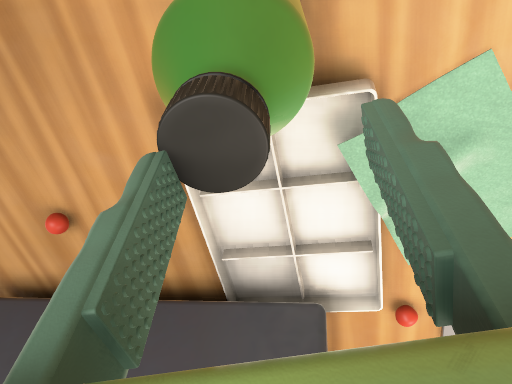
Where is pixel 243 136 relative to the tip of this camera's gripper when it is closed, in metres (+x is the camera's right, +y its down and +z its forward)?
(-0.008, -0.002, -0.009)

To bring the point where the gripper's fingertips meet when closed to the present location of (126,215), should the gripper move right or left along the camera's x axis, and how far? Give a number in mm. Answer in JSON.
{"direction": "left", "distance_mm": 40}

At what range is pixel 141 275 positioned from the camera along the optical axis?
104 mm

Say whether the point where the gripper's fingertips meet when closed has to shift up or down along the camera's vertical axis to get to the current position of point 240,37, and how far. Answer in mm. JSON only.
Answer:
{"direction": "up", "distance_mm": 47}

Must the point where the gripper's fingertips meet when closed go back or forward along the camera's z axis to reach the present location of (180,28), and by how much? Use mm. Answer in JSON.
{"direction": "forward", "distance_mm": 30}

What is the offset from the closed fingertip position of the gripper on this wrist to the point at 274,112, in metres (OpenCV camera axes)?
(0.004, -0.018, 0.031)

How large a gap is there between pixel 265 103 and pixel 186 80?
0.117 ft

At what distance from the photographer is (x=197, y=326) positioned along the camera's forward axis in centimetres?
47.4

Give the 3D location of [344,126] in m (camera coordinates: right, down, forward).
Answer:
(0.086, -0.064, 0.387)

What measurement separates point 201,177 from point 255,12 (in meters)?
0.08

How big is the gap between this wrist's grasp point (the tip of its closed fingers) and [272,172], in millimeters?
284

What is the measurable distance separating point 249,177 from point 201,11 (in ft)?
0.27

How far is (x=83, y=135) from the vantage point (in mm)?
434

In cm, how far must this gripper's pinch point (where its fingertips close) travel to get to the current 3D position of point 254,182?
29.0

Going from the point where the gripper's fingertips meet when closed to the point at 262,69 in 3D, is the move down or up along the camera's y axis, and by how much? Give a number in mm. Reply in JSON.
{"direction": "up", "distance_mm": 34}

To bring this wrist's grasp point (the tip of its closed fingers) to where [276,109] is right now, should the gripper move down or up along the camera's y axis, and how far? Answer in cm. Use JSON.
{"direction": "up", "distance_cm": 2.0}

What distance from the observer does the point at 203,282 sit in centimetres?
55.7

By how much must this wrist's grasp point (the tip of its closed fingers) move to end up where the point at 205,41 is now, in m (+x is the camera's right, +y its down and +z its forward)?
(-0.025, -0.045, 0.019)

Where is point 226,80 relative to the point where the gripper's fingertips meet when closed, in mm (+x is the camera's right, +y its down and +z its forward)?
(-14, -22, -7)

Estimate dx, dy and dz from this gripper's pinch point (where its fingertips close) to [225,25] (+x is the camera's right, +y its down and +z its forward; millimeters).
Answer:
(-17, -53, 21)
